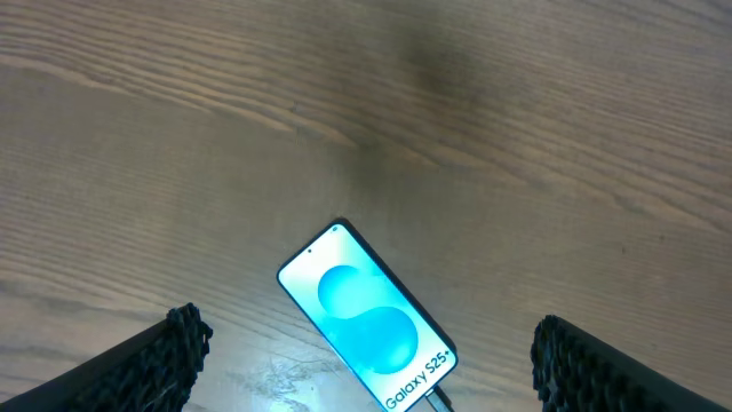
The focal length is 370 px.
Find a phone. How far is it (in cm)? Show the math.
Pixel: (384, 337)
Endpoints: (307, 244), (429, 389)
Apparent span = sqrt((429 - 307)^2 + (389 - 244)^2) = 189 px
Physical span ≈ 15.7 cm
Distance = focal length * physical span / apparent span = 370 * 15.7 / 189 = 30.7 cm
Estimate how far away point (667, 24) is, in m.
0.365
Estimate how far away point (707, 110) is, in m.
0.352
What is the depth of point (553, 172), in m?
0.340
